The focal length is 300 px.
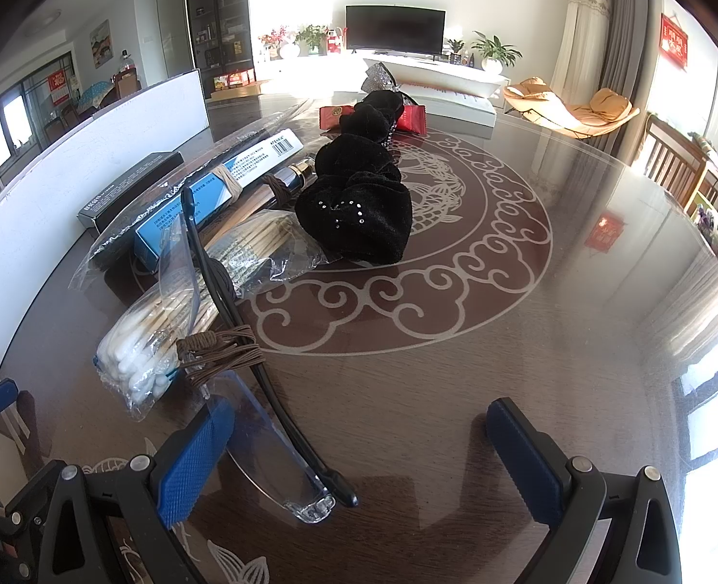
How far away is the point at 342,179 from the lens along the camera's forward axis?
160mm

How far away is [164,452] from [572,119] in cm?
211.1

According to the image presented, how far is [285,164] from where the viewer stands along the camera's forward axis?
202 millimetres

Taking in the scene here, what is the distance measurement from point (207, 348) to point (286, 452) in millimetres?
49

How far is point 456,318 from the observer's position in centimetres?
14.1

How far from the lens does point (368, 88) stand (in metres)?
0.30

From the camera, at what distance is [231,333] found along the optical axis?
98mm

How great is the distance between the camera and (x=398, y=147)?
27.3cm

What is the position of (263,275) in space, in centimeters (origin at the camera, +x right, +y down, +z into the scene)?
(-4.7, -0.8, 14.1)

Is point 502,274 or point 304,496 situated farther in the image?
point 502,274

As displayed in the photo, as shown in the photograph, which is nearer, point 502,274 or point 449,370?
point 449,370

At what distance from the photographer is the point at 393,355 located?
128 millimetres

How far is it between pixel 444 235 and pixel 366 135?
0.12 metres

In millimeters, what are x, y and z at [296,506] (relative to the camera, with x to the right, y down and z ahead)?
(-23, 77, 86)

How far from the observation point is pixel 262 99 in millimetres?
468

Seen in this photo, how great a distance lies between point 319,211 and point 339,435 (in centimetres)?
9.7

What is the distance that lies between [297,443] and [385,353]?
0.06m

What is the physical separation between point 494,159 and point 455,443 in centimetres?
28.5

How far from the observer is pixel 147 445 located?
95 mm

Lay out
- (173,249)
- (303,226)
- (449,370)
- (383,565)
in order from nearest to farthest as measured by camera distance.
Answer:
(383,565) → (173,249) → (449,370) → (303,226)

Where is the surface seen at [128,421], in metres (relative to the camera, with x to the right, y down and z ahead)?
(-0.111, 0.059, 0.101)

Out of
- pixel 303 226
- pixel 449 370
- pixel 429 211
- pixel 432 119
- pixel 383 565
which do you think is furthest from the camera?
pixel 432 119
